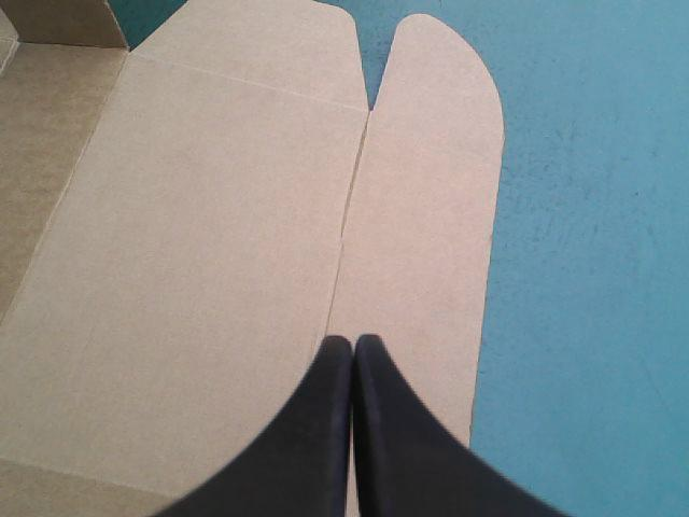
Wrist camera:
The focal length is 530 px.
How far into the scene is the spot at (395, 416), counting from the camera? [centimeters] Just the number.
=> 8.5
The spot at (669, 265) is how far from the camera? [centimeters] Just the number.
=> 36.3
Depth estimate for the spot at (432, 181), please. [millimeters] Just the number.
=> 374
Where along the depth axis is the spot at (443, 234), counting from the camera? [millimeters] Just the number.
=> 358
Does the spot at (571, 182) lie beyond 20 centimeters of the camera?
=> yes
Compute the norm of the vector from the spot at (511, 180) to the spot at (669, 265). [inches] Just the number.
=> 4.6
